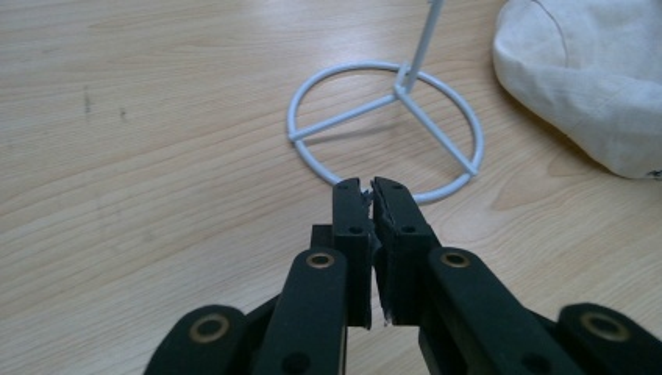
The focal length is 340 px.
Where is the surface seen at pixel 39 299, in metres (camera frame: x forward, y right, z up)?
(0.153, -0.132, -0.051)

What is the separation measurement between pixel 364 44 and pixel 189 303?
9.66 inches

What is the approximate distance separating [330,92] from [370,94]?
0.101 feet

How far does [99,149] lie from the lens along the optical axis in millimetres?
205

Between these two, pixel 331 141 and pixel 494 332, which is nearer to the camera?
pixel 494 332

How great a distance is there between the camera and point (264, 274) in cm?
16.8

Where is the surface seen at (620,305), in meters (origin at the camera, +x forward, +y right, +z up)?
(0.173, 0.150, -0.061)

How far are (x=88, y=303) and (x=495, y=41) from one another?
32.6 centimetres

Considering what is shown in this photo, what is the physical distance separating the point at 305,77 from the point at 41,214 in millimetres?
187

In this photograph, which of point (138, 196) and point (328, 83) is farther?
point (328, 83)

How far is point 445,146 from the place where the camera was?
0.210m

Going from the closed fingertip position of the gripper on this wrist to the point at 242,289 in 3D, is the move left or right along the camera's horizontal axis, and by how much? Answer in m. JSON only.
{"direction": "left", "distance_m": 0.052}

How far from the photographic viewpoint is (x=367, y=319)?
0.079 m

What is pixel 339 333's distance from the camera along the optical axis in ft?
0.176

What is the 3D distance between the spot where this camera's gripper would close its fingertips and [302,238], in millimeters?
76

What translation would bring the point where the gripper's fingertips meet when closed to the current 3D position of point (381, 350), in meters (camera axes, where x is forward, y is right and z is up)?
(0.039, 0.013, -0.067)

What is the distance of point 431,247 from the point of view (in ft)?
0.257

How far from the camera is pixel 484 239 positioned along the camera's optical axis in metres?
0.190

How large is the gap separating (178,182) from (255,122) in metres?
0.064

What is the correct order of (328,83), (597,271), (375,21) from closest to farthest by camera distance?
1. (597,271)
2. (328,83)
3. (375,21)

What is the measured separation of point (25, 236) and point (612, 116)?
33.6 cm

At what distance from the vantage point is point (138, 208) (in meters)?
0.184

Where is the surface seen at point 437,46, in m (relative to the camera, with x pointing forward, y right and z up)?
(0.304, 0.098, 0.127)

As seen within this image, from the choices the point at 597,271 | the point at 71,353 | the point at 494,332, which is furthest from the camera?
the point at 597,271

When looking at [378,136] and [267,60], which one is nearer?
[378,136]

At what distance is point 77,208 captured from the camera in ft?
0.593

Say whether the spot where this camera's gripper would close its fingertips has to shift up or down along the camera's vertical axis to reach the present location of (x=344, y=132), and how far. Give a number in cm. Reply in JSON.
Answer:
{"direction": "up", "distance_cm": 4.4}
